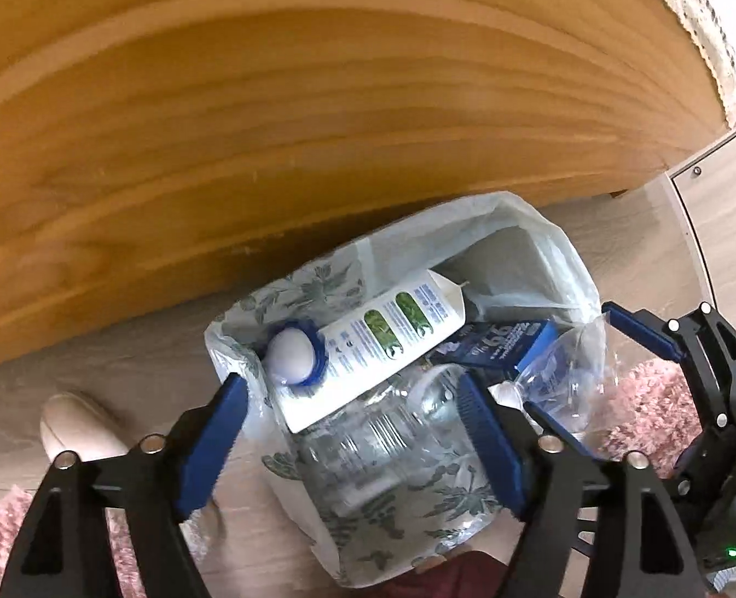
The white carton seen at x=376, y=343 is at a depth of 11.9 in.
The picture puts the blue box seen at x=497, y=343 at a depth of 11.1 in.
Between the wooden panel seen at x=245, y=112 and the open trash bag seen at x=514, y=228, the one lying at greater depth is the open trash bag.
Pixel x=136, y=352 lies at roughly 12.2 in from the camera.
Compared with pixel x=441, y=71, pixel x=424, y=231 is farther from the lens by 4.4 in.
